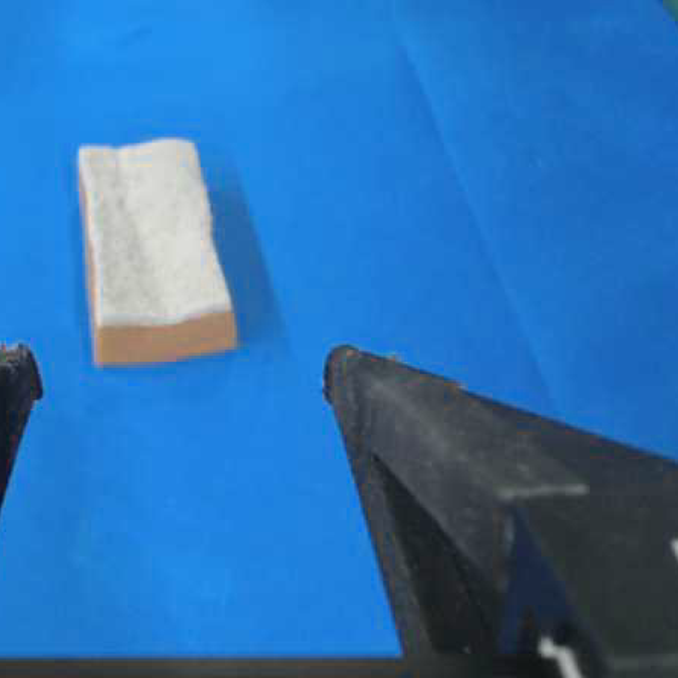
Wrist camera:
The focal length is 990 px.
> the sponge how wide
5.4 centimeters
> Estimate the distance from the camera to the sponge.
40.7 centimeters
